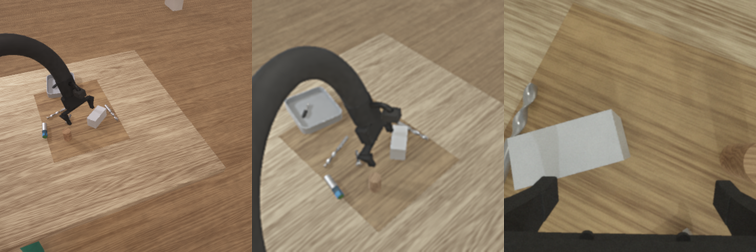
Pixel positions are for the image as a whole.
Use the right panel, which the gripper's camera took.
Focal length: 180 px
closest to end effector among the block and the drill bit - the block
